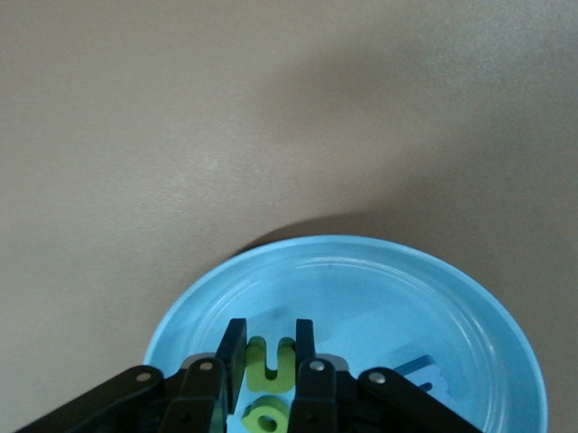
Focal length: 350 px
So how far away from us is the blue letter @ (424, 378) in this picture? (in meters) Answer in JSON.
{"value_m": 0.183}

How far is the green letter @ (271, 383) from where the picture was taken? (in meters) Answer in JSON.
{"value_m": 0.146}

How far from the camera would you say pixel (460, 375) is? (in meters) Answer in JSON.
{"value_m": 0.183}

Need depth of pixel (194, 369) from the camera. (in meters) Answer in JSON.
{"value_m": 0.117}

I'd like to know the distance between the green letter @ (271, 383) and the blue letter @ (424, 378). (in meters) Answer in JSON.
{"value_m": 0.088}

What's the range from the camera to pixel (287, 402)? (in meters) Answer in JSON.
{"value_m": 0.198}

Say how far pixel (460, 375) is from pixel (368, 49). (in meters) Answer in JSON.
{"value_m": 0.171}

